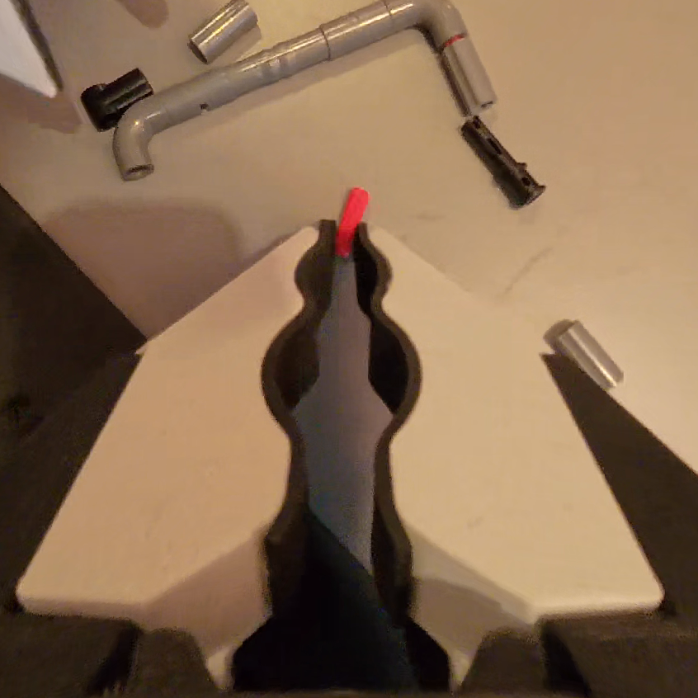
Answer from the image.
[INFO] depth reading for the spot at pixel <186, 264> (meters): 0.155
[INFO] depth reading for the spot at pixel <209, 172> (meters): 0.155
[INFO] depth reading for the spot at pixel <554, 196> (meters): 0.154
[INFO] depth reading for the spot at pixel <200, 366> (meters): 0.092
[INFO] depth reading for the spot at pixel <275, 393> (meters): 0.090
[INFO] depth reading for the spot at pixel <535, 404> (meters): 0.087
